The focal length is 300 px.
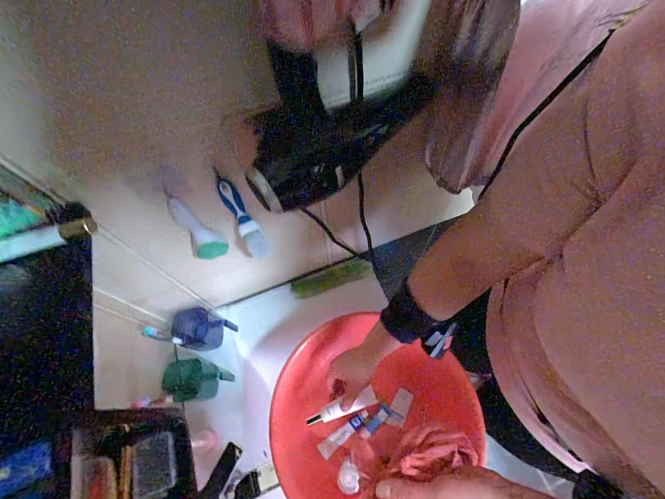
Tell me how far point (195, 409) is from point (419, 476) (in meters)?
0.480

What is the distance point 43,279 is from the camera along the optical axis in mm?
310

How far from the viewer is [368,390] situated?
53.9 centimetres

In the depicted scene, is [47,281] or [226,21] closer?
[226,21]

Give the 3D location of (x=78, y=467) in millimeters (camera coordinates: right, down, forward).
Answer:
(-285, 244, 337)

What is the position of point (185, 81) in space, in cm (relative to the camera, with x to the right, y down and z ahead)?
(-12.9, -14.8, 26.6)

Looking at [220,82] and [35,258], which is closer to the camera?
[220,82]

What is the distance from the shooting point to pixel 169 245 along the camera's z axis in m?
0.493

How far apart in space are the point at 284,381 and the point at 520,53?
1.891 feet

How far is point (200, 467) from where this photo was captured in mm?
564

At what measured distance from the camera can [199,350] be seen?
670 mm

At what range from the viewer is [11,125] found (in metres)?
0.272

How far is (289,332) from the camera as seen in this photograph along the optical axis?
0.775 m

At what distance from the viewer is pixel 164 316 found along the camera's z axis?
66.2 cm

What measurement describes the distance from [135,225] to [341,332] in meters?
0.400

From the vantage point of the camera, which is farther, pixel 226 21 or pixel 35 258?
pixel 35 258

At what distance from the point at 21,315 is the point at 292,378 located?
402 mm

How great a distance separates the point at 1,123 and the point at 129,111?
0.102 m

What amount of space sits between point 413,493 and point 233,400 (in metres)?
0.486

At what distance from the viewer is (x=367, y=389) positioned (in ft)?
1.769

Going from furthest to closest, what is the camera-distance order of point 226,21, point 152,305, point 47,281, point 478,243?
point 152,305 → point 478,243 → point 47,281 → point 226,21

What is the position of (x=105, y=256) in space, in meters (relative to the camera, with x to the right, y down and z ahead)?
(-0.336, 0.010, 0.446)

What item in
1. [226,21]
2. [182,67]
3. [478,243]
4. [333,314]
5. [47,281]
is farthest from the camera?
[333,314]
